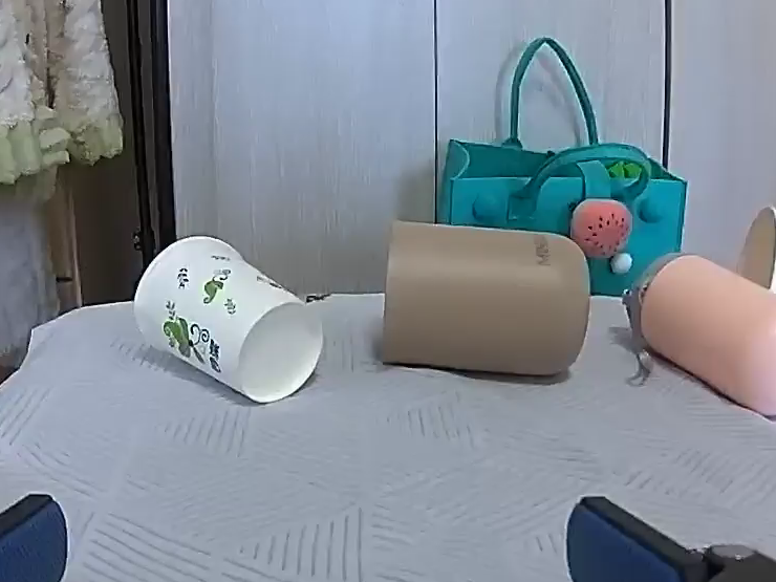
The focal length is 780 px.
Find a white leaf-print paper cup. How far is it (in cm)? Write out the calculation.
Location: (208, 309)
Opposite edges: (146, 270), (316, 365)
Span in the image = √((316 - 146)² + (365 - 270)²) = 195 px
Physical span ≈ 10.0 cm
Depth = focal length × physical span / span in the image = 780 × 10.0 / 195 = 40.0 cm
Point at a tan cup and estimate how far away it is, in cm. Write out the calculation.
Location: (476, 300)
Opposite edges: (386, 292), (589, 309)
Span in the image = √((589 - 386)² + (309 - 292)²) = 204 px
Physical span ≈ 10.2 cm
Depth = focal length × physical span / span in the image = 780 × 10.2 / 204 = 39.0 cm
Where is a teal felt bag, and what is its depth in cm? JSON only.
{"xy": [505, 186], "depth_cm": 83.1}
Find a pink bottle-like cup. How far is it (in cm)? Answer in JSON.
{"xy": [756, 347], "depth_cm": 33.2}
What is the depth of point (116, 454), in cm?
32.1
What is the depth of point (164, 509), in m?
0.28
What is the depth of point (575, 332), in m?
0.37
